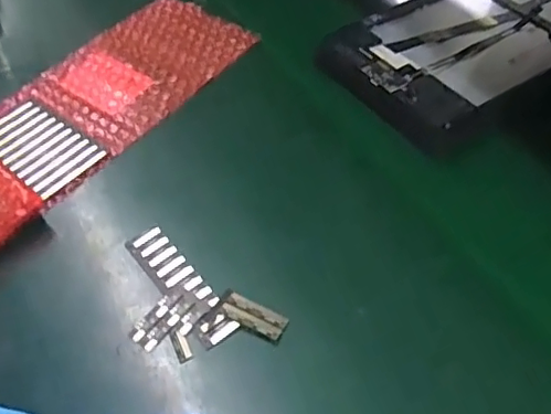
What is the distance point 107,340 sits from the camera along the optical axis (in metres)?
0.380

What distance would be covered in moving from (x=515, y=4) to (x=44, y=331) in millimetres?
506

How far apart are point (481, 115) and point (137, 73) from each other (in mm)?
284

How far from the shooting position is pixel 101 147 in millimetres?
477

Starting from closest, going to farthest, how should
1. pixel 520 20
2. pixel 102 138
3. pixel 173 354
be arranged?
pixel 173 354 → pixel 102 138 → pixel 520 20

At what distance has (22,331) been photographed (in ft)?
1.268

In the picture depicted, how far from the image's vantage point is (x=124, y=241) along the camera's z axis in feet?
1.399

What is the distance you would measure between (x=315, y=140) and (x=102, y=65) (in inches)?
8.38

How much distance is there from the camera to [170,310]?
38.7 cm

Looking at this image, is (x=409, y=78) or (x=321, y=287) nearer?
(x=321, y=287)

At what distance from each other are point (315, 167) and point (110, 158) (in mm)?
156

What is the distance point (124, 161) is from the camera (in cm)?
47.1

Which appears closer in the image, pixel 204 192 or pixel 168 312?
pixel 168 312

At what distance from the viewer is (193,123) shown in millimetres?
489

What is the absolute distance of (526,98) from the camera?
20.53 inches

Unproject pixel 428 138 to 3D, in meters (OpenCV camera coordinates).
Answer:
(0.114, -0.051, 0.465)

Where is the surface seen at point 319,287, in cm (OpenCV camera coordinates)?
(2.8, 5.1, 40.0)

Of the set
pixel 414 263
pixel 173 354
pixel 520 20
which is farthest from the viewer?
pixel 520 20

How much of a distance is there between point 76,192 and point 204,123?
0.109 m

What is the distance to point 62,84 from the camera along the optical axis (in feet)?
1.703

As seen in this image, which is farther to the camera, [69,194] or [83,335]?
[69,194]

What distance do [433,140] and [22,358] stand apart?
1.032 feet

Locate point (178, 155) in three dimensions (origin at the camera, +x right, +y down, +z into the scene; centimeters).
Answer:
(-7.3, -3.9, 46.9)
